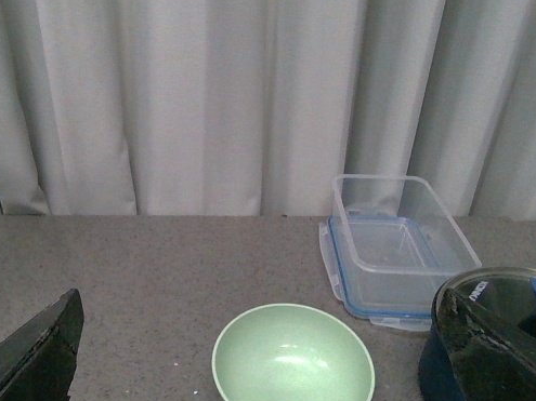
Question: Estimate the distance between the camera and the green bowl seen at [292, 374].
Answer: I'd say 41.0 cm.

Question: Operator check: the green bowl left or right of TCP?
Answer: I'm going with right.

Question: camera view, up or down, to get the fingers pointed at the green bowl
Answer: Down, in its own frame.

